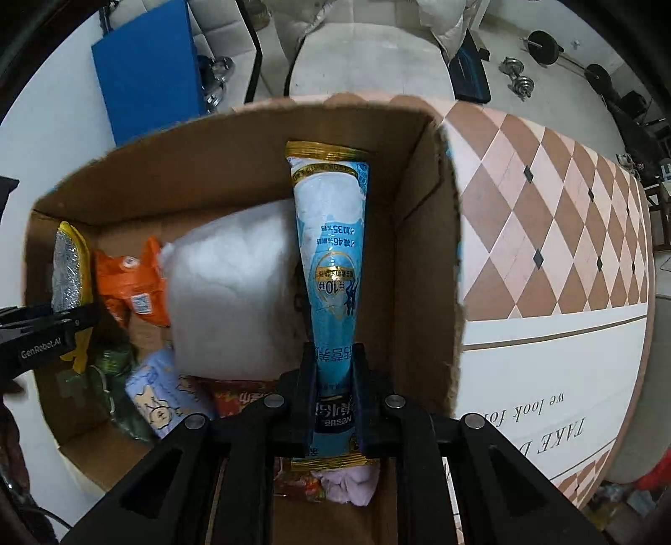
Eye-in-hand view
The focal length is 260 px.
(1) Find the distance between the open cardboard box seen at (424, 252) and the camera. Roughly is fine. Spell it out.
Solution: four inches
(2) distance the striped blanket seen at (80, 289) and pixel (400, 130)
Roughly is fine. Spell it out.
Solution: striped blanket not found
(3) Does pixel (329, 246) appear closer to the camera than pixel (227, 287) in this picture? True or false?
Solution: true
